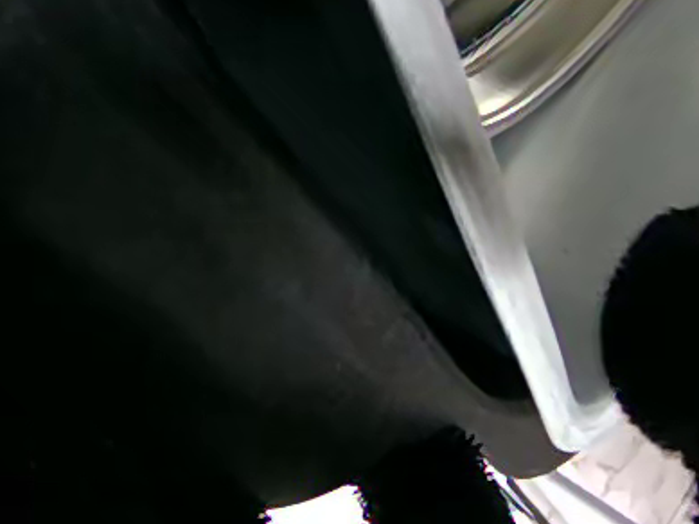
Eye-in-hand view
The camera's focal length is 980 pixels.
Prompt: Please compute the straight-line distance between the spot at (532, 6) and the spot at (308, 69). In inches, please. Round it. Just the number.
Response: 4

Prompt: Can you estimate how far the spot at (396, 92) is from the spot at (513, 377) (inches)? Round it. Just the number.
Response: 2

Prompt: From where this photo was taken, how far away is the spot at (444, 81) (inches)? Round it. Just the number.
Response: 4

Prompt: Depth-wise, which is further back, the spot at (396, 92) or the spot at (513, 377)?
Response: spot at (513, 377)

